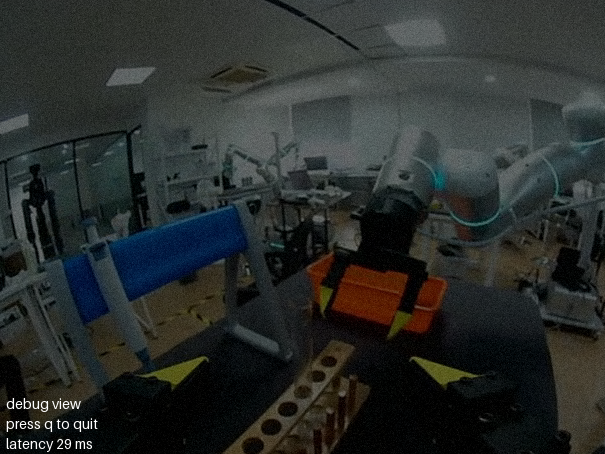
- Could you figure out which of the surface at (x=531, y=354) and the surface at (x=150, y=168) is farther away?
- The surface at (x=150, y=168) is further.
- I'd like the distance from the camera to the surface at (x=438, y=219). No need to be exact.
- Roughly 1.6 meters.
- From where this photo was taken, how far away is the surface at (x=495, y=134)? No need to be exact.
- About 3.7 meters from the camera.
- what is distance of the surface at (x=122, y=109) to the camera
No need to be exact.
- About 4.0 meters from the camera.
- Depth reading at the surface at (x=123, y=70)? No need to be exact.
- Its depth is about 2.4 meters.
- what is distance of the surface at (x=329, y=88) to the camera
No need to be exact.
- It's about 4.8 meters away.
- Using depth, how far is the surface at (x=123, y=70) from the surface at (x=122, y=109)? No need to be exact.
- approx 2.0 meters
